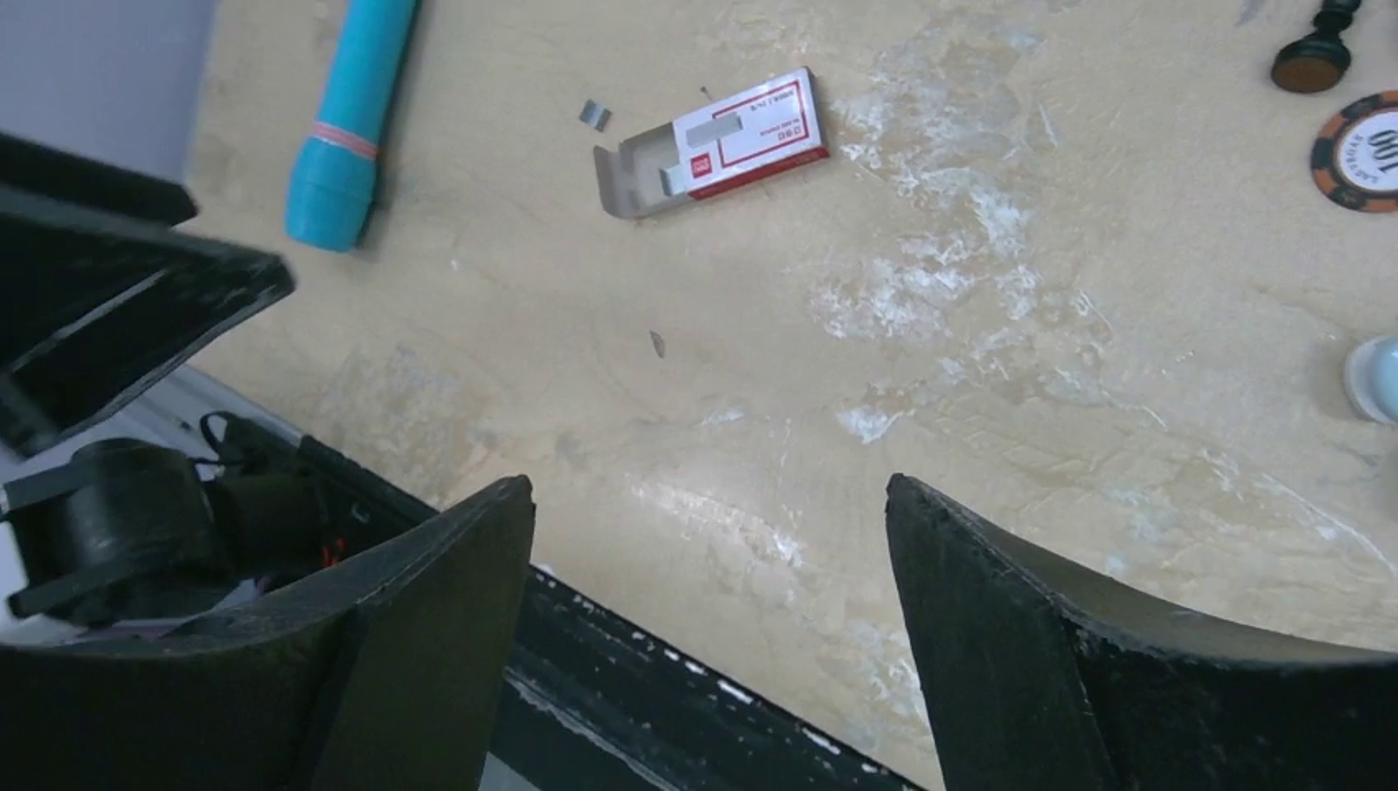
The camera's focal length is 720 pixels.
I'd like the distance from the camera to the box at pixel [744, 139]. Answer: 32.2 cm
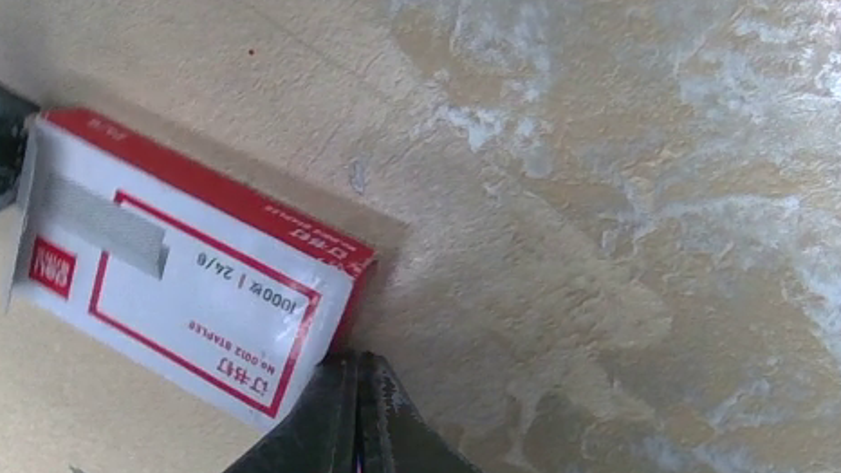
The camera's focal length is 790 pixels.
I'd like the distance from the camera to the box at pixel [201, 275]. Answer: 14.2 cm
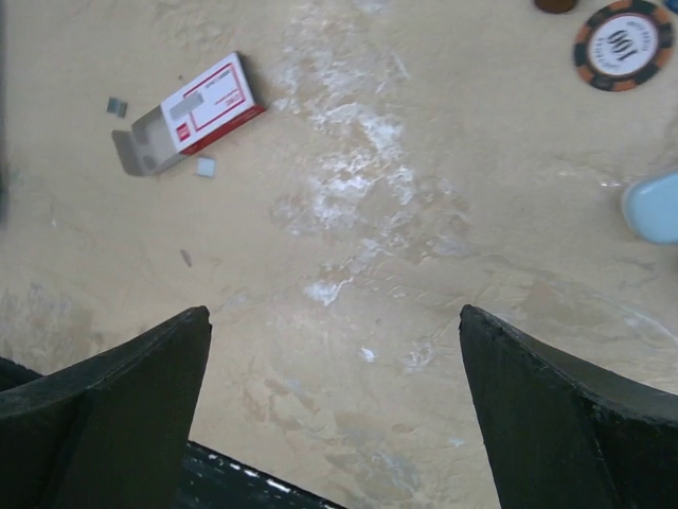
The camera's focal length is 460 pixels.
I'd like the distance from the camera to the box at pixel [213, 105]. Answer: 29.0 cm
